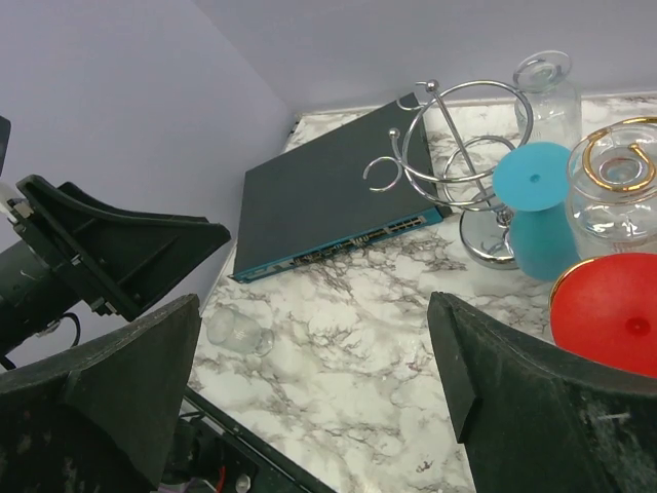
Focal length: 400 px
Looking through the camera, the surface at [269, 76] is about 39.0 inches away.
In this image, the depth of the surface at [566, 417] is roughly 2.5 inches.
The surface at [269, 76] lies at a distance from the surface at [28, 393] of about 40.7 inches.
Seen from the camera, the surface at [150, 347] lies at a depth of 4.2 inches.
